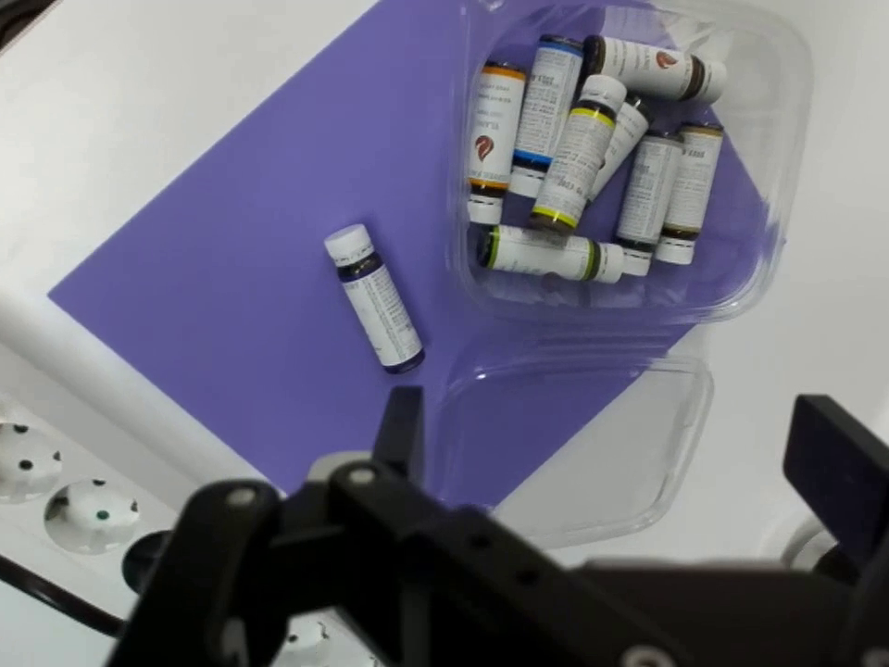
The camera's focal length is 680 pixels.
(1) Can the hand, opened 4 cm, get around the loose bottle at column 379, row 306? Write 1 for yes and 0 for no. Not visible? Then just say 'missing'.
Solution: 1
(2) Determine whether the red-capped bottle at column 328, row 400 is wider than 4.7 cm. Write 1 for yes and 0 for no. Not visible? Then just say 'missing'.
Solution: missing
